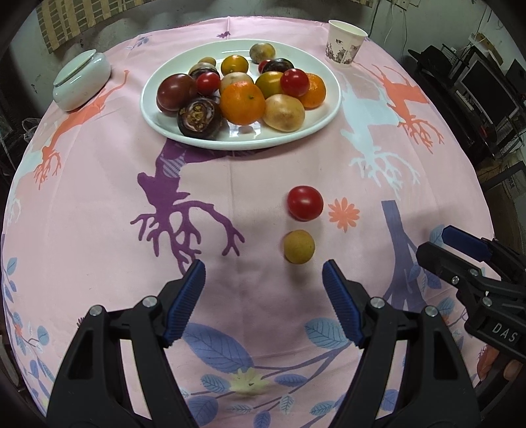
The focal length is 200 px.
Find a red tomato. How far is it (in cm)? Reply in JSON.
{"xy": [304, 200], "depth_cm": 16.4}
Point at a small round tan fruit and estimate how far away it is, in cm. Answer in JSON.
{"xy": [283, 115], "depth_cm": 18.2}
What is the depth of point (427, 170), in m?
0.212
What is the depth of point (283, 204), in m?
0.183
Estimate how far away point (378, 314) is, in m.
0.065
